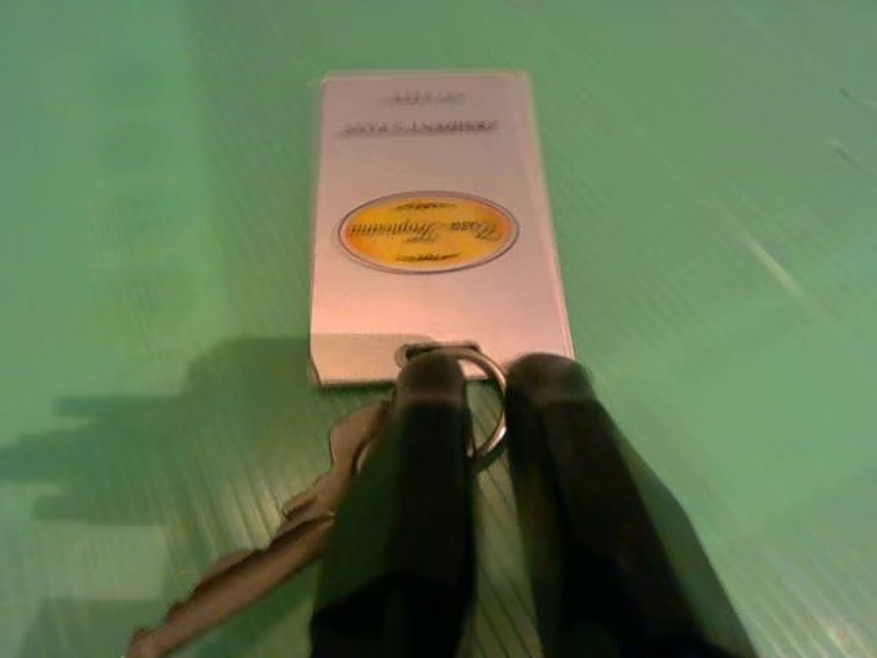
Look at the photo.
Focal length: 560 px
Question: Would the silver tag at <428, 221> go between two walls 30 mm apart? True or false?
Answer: false

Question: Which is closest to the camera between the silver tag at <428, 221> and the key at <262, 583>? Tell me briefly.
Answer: Going with the key.

